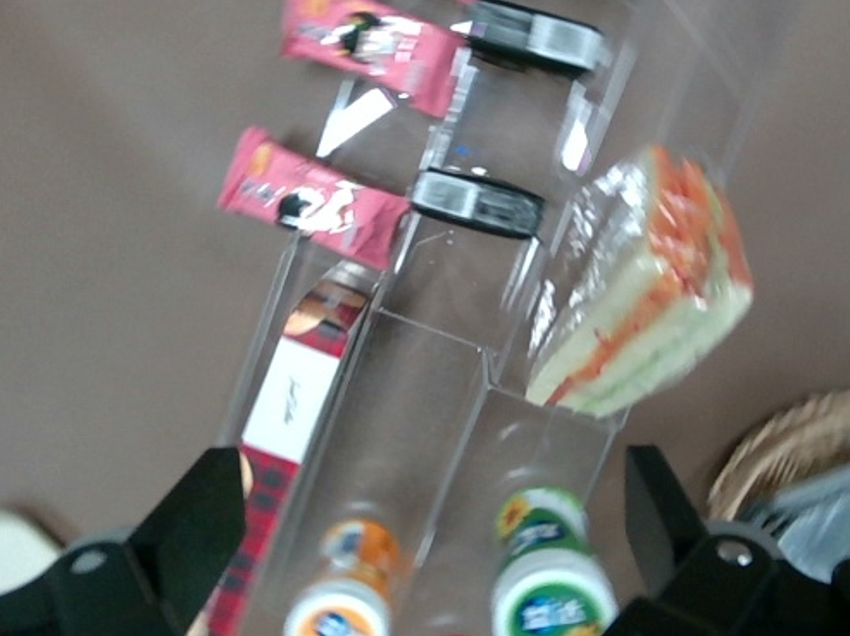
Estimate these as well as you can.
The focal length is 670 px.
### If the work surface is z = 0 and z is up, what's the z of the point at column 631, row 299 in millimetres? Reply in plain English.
It's 241 mm up.

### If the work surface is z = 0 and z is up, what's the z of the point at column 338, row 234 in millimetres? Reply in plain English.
Its height is 68 mm.

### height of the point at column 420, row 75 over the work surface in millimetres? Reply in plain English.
It's 67 mm up.

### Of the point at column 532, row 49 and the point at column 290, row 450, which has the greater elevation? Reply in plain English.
It's the point at column 532, row 49.

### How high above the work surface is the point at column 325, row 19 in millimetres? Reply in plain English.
It's 68 mm up.

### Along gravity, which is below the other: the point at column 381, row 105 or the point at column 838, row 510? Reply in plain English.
It's the point at column 381, row 105.

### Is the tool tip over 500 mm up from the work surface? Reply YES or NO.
NO

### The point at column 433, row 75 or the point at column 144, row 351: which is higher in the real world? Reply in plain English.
It's the point at column 433, row 75.

